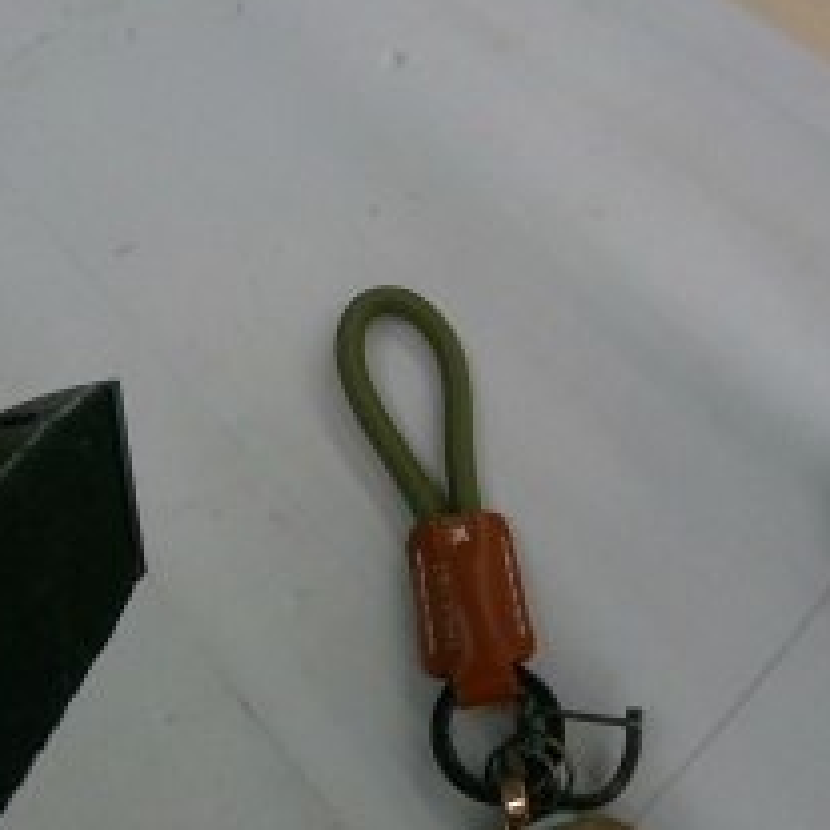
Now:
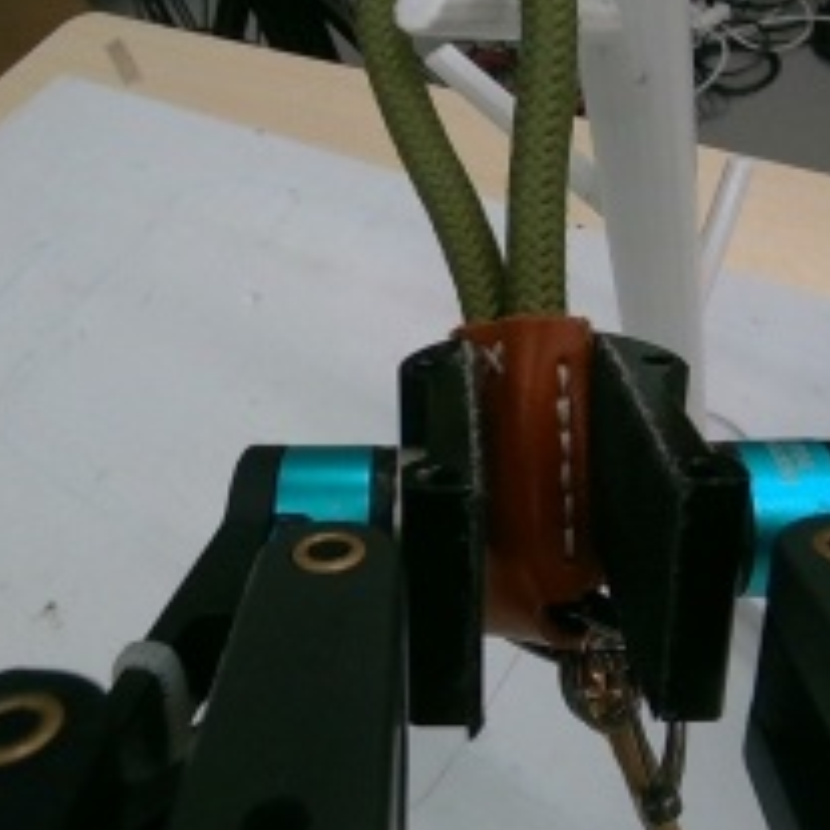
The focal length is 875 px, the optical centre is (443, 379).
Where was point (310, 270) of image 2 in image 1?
[487, 44]
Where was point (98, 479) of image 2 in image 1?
[118, 253]
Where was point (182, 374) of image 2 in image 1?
[271, 137]
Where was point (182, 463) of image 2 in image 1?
[250, 268]
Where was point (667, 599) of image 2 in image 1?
on the gripper
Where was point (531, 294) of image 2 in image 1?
moved
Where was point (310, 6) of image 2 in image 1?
out of view
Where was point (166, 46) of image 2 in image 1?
out of view
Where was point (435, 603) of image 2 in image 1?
on the gripper
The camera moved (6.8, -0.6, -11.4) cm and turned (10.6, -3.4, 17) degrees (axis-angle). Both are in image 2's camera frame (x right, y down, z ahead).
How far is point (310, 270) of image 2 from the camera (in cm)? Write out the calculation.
Match in image 1: (487, 44)
Lens distortion: small
With the camera's turn undone = (487, 44) rotated by (-10.6, 3.4, -17) degrees = (463, 211)
Disparity in x = 463 - 310 = 153 px
Pixels from centre = 463 - 443 = 20 px
Depth = (focal length * move right - pixels from centre * move ahead) / disparity = (875 * 6.8 - 20 * (-11.4)) / 153 = (5950 - (-228)) / 153 = 6178 / 153 = 40.4 cm
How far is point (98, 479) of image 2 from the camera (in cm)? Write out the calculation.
Match in image 1: (118, 253)
Lens distortion: small
With the camera's turn undone = (118, 253) rotated by (-10.6, 3.4, -17) degrees = (177, 505)
Disparity in x = 177 - 98 = 79 px
Pixels from centre = 177 - 443 = -266 px
Depth = (focal length * move right - pixels from centre * move ahead) / disparity = (875 * 6.8 - (-266) * (-11.4)) / 79 = (5950 - 3032.4) / 79 = 2917.6 / 79 = 36.9 cm
